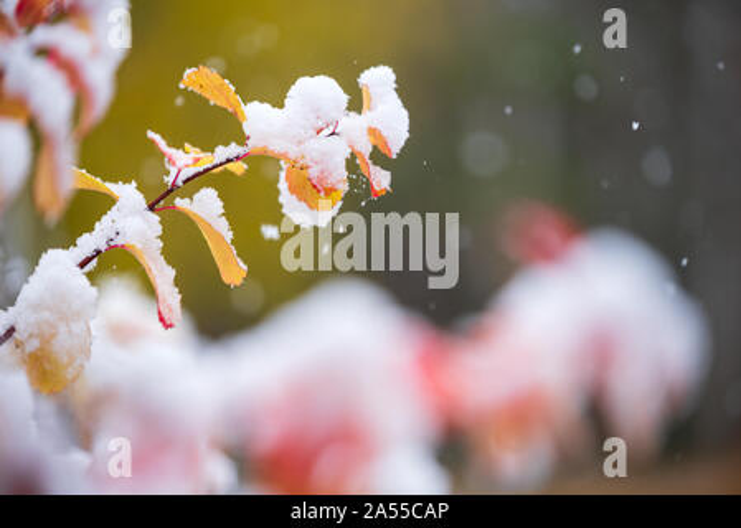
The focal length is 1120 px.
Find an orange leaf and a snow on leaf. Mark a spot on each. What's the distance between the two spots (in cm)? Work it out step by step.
Orange leaf: pixel (162, 299), depth ≈ 40.0 cm
Snow on leaf: pixel (55, 322), depth ≈ 39.4 cm
Difference across the image ≈ 3.8 cm
Depth difference = 40.0 − 39.4 = 0.6 cm
Distance = √(difference across the image² + depth difference²) = √(3.8² + 0.6²) = 3.8 cm
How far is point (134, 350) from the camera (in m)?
0.575
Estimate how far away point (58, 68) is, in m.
0.439
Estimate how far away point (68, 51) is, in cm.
44.0
